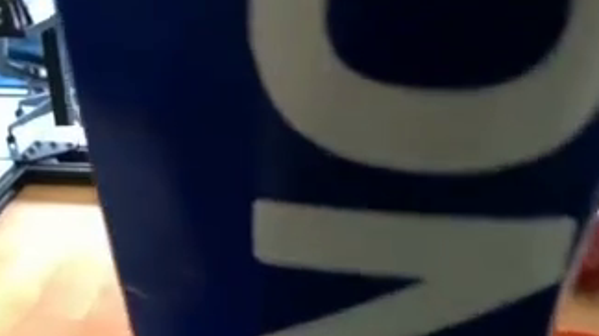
[request] Compute the depth of the surface at column 15, row 78 in camera coordinates.
[reply] 3.261 m
[request] depth of the surface at column 91, row 196
[reply] 0.637 m
[request] What's the 3D distance the surface at column 459, row 257 to the spot located at column 392, row 242?
[reply] 0.006 m
[request] Is the spot located at column 392, row 242 in front of the surface at column 0, row 80, as seen from the camera?
[reply] yep
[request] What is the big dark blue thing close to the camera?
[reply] It looks like a flat-sided box or panel with large pale lettering, though only part of it is in view.
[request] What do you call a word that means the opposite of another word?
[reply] An antonym
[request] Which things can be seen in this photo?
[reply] A lettered blue surface, a tan floor, metal equipment, something red
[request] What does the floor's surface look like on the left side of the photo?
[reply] It has a light, warm tan colour with a wood-like look.
